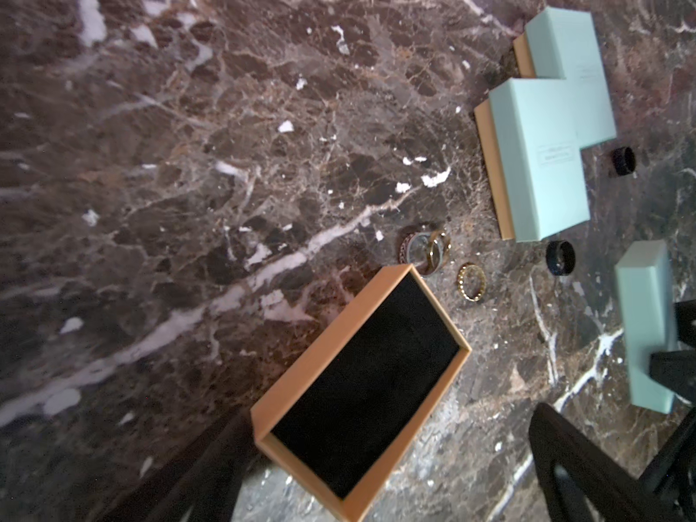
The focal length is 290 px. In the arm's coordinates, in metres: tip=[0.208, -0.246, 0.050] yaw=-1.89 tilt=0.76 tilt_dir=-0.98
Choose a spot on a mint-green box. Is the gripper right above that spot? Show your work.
Mint-green box: at (561, 38)
Where the gripper would land: (367, 402)
Gap right in the image ≈ 0.124 m
Gap up in the image ≈ 0.179 m
Image right, in the arm's axes = (cos(yaw), sin(yaw)) = (cos(-1.89), sin(-1.89)) = (-0.314, -0.949)
Image up, in the arm's axes = (-sin(yaw), cos(yaw)) = (0.949, -0.314)
Move = gap right × image right + gap up × image up = 0.124 × (-0.314, -0.949) + 0.179 × (0.949, -0.314) = (0.131, -0.174) m
Goal = tip + move = (0.208, -0.246) + (0.131, -0.174) = (0.339, -0.420) m
Length of the move = √(0.131² + (-0.174)²) = 0.218 m
Lined up (within 0.02 m)? 0.218 ≥ 0.02, so no
